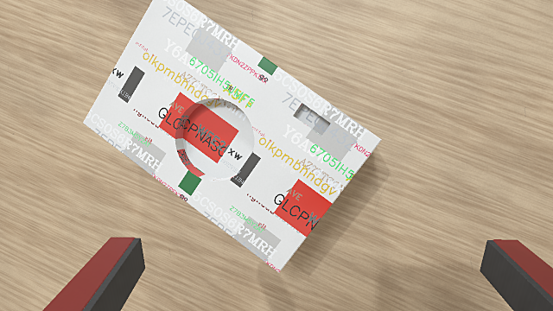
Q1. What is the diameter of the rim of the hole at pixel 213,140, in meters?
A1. 0.04

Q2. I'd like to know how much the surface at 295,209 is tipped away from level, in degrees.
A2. 0

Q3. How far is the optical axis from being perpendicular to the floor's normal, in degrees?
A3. 79

